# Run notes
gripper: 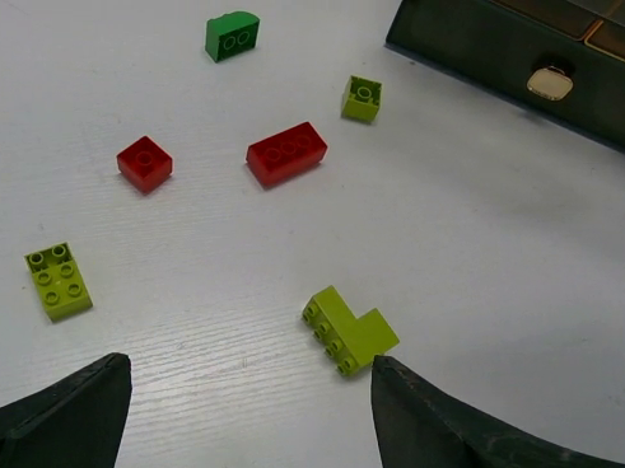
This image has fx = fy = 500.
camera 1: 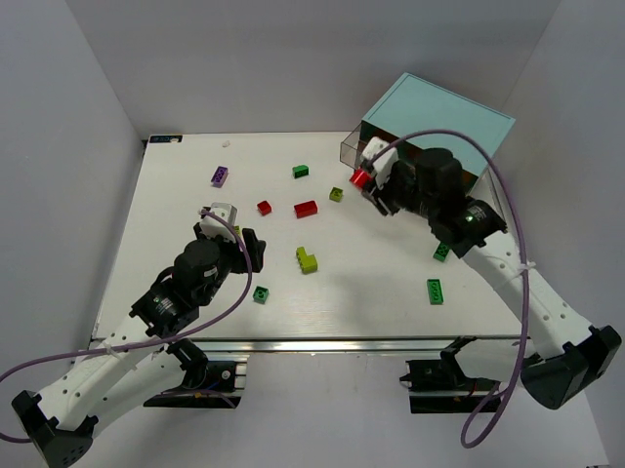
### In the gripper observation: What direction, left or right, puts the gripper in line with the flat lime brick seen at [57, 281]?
Left

